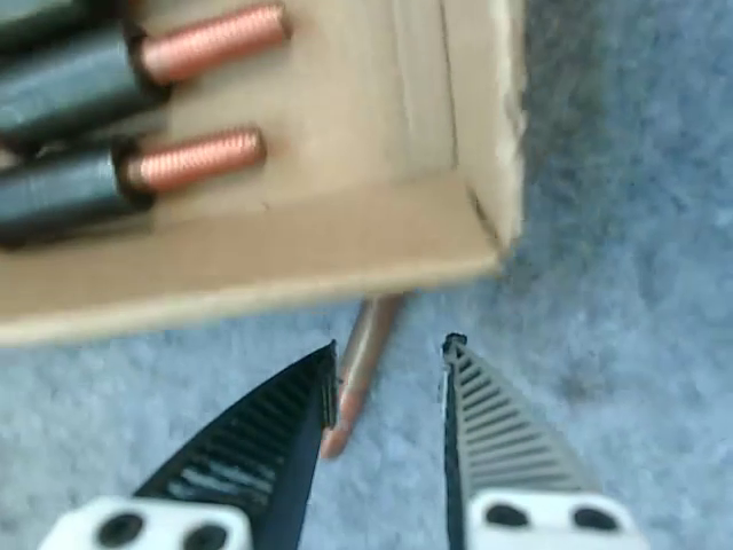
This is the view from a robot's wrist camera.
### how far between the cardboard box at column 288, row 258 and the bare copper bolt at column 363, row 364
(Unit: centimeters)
6 cm

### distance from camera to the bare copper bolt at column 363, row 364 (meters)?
0.14 m

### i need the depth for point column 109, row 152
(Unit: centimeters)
12 cm

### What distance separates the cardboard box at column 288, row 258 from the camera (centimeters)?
10 cm

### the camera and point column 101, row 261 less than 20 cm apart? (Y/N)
Y

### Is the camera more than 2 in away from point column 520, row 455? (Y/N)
Y

